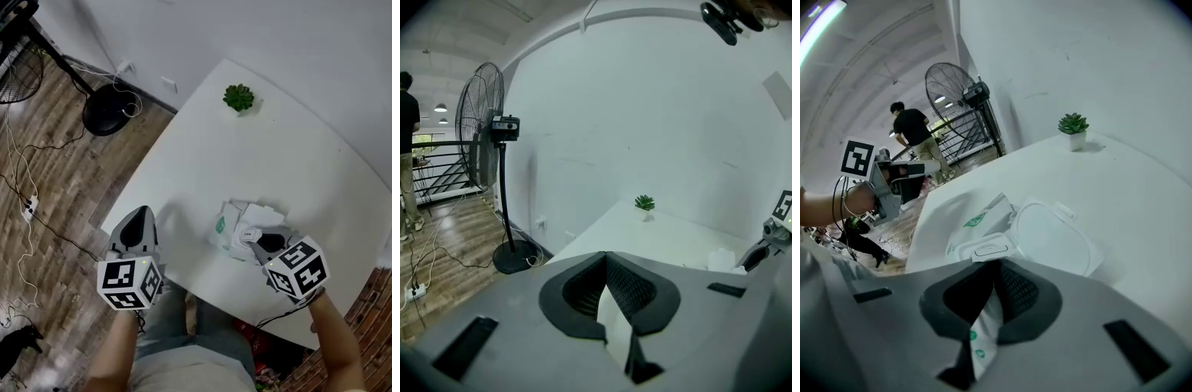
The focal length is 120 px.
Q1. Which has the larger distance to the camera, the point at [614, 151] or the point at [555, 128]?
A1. The point at [555, 128].

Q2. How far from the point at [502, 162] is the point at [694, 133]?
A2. Around 1.036 metres.

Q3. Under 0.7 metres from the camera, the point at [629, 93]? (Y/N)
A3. Y.

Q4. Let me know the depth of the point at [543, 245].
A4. Around 0.930 metres.

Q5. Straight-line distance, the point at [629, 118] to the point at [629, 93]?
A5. Around 0.139 metres.

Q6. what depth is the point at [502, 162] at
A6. Around 0.609 metres.

